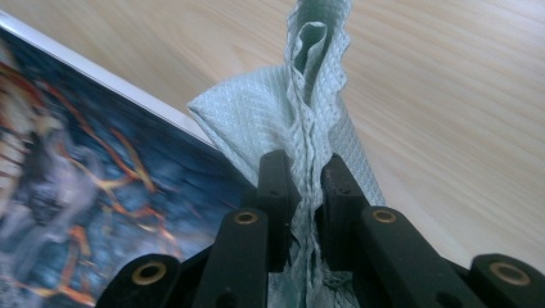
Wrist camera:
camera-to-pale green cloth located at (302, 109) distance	9.5 cm
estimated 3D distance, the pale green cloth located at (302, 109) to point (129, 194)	11.5 cm
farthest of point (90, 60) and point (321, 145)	Point (90, 60)
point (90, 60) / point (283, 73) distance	20.9 cm
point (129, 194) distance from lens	15.5 cm
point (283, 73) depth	11.2 cm
